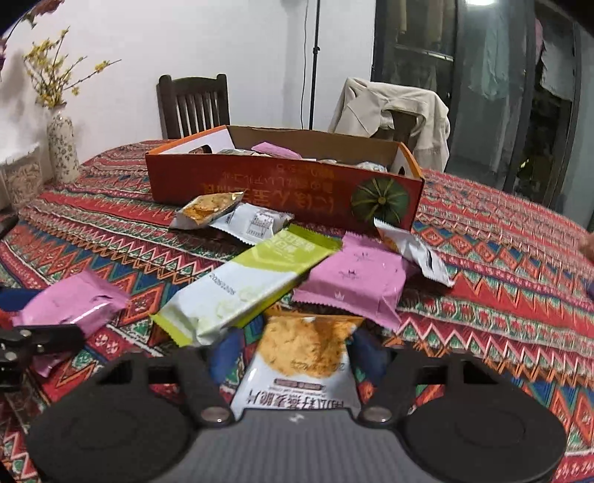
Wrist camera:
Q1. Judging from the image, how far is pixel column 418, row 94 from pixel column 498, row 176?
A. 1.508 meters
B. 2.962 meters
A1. A.

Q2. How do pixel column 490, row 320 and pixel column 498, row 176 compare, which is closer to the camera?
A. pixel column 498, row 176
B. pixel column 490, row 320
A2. B.

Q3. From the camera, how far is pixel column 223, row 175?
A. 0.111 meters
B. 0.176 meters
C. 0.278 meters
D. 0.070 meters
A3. C.

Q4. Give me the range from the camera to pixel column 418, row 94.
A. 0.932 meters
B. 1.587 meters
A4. A.

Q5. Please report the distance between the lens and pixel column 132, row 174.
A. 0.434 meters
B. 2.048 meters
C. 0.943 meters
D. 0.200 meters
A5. A.

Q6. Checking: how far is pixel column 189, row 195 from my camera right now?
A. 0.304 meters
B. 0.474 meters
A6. A.

